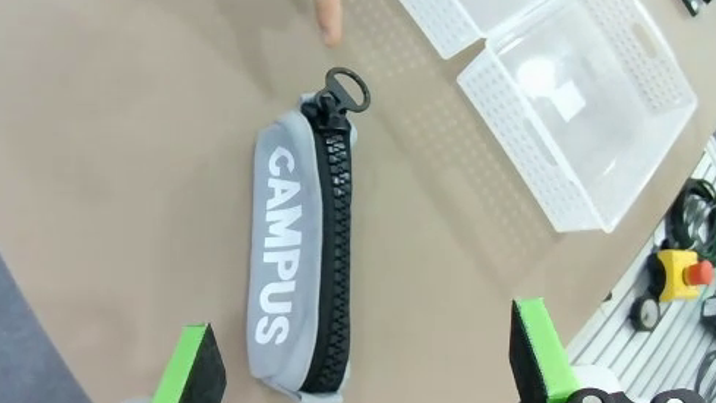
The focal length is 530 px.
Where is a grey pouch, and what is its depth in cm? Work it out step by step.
Location: (303, 241)
Opposite edges: (291, 395), (313, 94)
Apparent size = √((313 − 291)² + (395 − 94)²) = 302 px
Real size ≈ 21.3 cm
Depth = focal length × real size ÷ apparent size = 530 × 21.3 ÷ 302 = 37.4 cm
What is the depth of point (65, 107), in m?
0.397
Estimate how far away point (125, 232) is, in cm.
38.9
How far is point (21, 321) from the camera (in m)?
1.116
